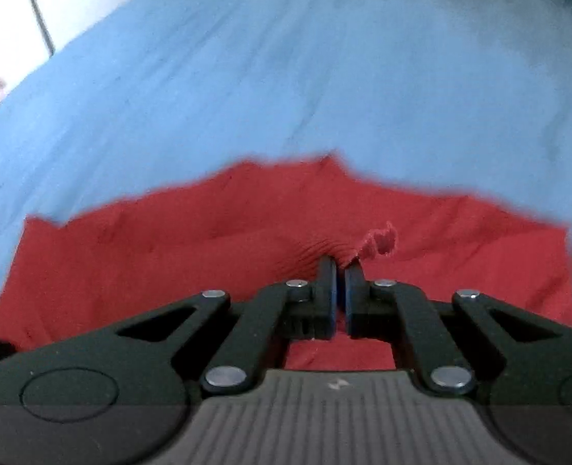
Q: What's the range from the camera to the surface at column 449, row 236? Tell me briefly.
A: 25.3 cm from the camera.
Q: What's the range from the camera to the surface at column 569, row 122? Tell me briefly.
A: 32.3 cm from the camera.
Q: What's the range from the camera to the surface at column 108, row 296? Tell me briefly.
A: 25.4 cm from the camera.
